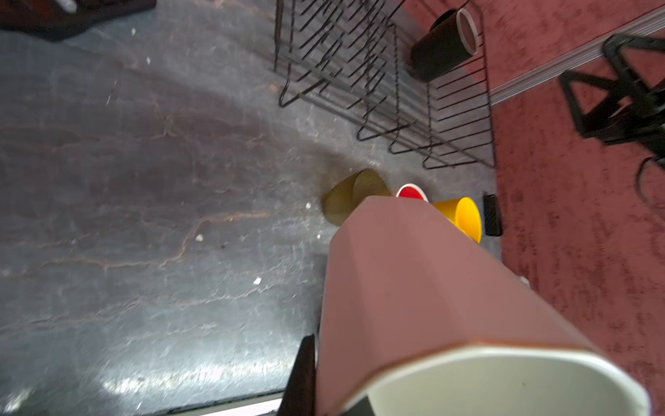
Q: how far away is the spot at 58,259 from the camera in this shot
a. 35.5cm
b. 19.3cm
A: b
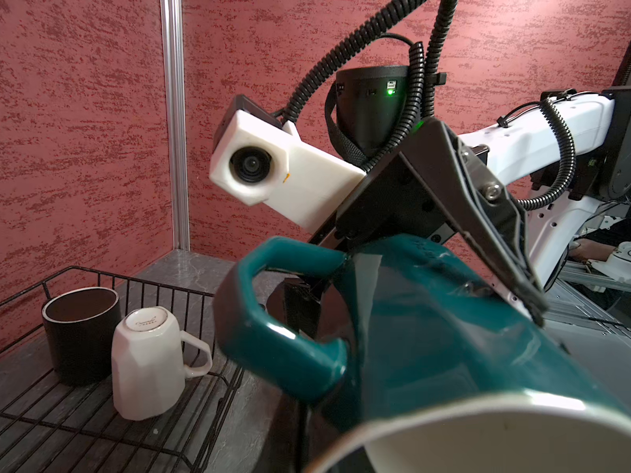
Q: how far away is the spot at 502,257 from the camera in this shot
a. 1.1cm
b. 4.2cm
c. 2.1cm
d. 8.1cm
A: d
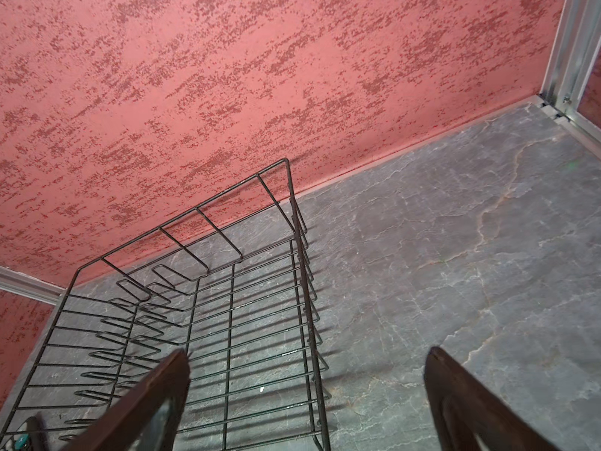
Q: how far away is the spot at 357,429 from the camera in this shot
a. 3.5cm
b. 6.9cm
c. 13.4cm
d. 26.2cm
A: d
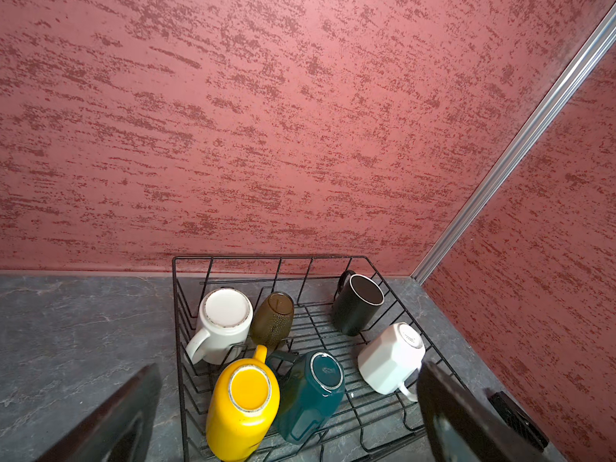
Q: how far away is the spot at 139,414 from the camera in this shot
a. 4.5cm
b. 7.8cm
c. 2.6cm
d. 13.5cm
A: b
